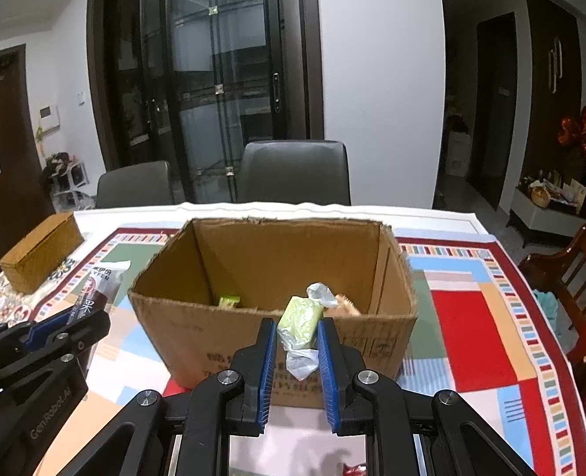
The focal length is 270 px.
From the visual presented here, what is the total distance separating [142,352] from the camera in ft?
1.036

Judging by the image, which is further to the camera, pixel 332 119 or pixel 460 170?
pixel 460 170

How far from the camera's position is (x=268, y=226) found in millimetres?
308

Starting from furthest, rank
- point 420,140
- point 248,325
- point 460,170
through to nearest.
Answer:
point 460,170
point 420,140
point 248,325

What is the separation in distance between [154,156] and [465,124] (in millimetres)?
3453

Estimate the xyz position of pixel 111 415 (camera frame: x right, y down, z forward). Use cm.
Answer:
(-23.0, 21.7, 22.5)

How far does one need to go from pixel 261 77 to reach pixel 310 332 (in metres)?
1.484

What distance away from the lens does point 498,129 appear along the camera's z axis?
6.791 feet

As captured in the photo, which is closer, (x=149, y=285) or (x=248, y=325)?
(x=248, y=325)

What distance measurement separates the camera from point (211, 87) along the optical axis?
134.1cm

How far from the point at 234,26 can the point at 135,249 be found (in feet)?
4.327

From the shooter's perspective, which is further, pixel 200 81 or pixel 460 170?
pixel 460 170

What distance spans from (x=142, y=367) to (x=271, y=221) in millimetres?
264

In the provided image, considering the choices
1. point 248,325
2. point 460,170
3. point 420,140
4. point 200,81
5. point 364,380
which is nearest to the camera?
point 364,380

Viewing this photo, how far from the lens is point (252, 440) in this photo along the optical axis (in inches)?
8.64

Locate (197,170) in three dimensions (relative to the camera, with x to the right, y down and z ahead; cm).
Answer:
(-63.0, -44.8, 166.9)

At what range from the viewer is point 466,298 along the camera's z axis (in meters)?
0.367

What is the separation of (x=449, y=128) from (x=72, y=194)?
158.83 inches

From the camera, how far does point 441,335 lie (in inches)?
12.37

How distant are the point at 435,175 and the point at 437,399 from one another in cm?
143.7

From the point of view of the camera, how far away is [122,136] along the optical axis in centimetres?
168.1

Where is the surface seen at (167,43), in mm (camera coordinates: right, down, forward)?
(-756, -1187, 1186)

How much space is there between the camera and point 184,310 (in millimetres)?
186
